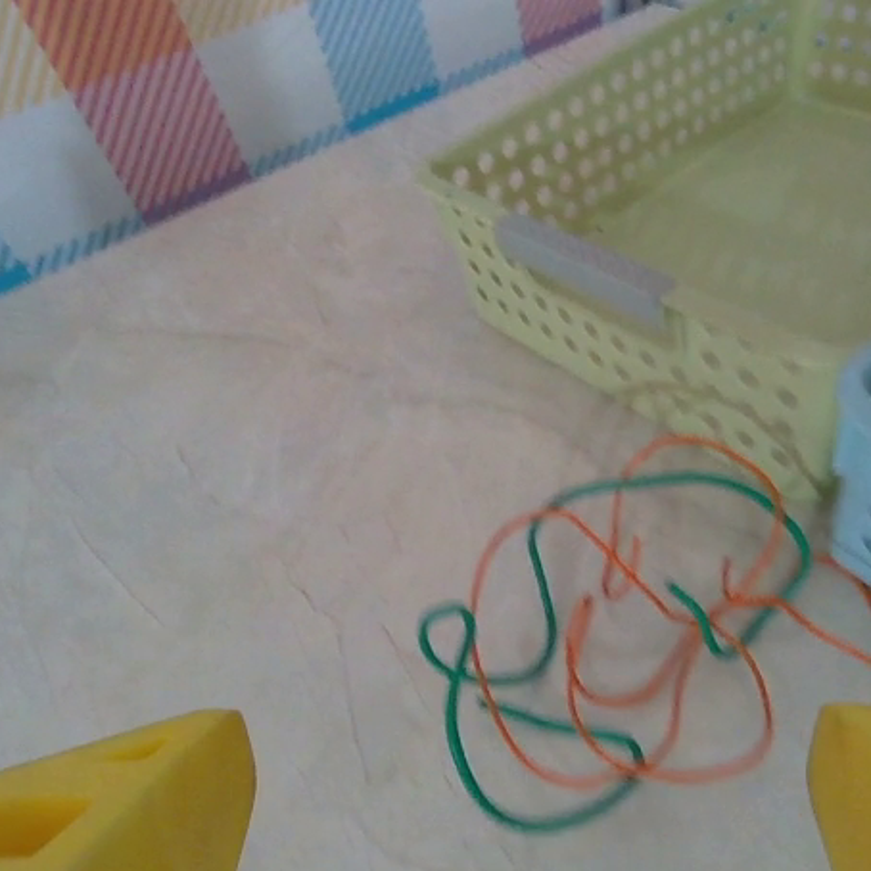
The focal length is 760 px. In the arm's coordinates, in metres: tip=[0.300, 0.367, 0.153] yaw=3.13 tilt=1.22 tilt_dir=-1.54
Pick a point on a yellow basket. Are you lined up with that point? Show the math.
Yellow basket: pixel (584, 269)
Going straight down, the gripper lands: below the image
Error right in the image ~ 0.014 m
Error up in the image ~ 0.182 m
Image right, in the arm's axes = (cos(yaw), sin(yaw)) = (cos(3.13), sin(3.13)) = (-1.000, 0.012)
Image up, in the arm's axes = (-sin(yaw), cos(yaw)) = (-0.012, -1.000)
Move = error right * image right + error up * image up = 0.014 * (-1.000, 0.012) + 0.182 * (-0.012, -1.000) = (-0.016, -0.182) m
Goal = tip + move = (0.300, 0.367) + (-0.016, -0.182) = (0.284, 0.185) m
Length of the move = sqrt((-0.016)**2 + (-0.182)**2) = 0.183 m
Lined up (within 0.02 m)? 0.183 >= 0.02, so no
